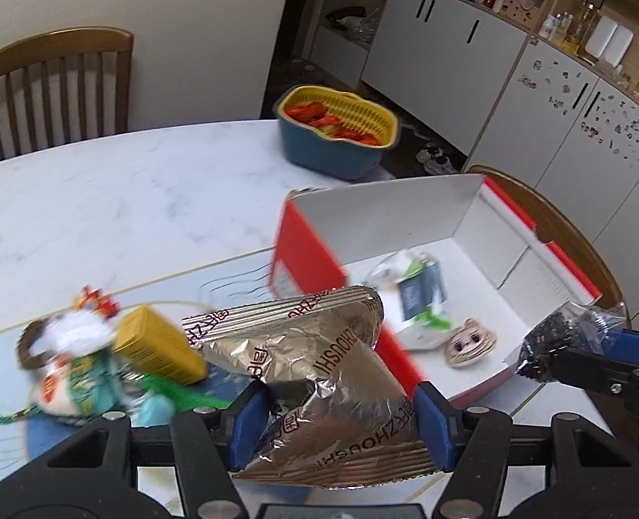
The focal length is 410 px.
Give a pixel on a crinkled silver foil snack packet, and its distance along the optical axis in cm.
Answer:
(312,365), 12.9 cm

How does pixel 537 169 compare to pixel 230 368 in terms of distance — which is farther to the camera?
pixel 537 169

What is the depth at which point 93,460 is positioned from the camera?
0.08 metres

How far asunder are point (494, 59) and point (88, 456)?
2307 mm

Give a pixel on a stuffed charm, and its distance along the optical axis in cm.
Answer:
[69,365], 26.6 cm

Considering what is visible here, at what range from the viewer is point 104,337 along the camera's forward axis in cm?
28.8

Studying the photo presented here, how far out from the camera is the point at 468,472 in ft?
0.23

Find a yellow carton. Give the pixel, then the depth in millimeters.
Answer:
(160, 346), 282 millimeters

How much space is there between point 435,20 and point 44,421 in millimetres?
2526

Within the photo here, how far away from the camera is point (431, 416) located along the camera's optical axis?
11.4 cm

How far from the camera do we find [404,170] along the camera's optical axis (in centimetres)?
226.3

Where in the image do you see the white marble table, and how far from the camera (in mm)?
(96, 188), 469 mm

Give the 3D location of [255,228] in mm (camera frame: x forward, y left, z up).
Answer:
(484, 75, 37)

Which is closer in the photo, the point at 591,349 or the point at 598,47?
the point at 591,349

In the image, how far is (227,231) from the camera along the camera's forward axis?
1.538ft

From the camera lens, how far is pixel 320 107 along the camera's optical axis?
63.8cm

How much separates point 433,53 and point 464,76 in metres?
0.27

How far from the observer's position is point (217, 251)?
1.452ft

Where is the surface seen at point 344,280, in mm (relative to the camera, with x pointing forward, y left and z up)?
(303, -18, -15)

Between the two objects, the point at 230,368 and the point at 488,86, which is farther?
the point at 488,86

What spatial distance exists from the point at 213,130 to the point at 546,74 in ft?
5.82
